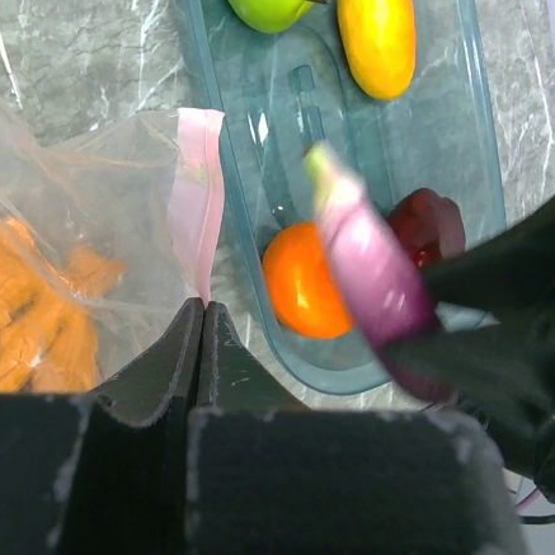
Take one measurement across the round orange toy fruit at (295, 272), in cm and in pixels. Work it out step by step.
Physical size ≈ 8.0 cm
Endpoints: (280, 232), (321, 338)
Size in the image = √((321 − 280)² + (338 − 232)²) = 114 px
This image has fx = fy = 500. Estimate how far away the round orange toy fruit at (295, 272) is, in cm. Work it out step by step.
Depth = focal length × physical size / size in the image = 500 × 8.0 / 114 = 35.1 cm
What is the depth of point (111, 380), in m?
0.087
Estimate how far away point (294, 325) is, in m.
0.350
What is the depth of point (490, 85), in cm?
52.2
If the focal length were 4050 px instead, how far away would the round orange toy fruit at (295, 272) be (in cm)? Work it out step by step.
Depth = focal length × physical size / size in the image = 4050 × 8.0 / 114 = 284.2 cm
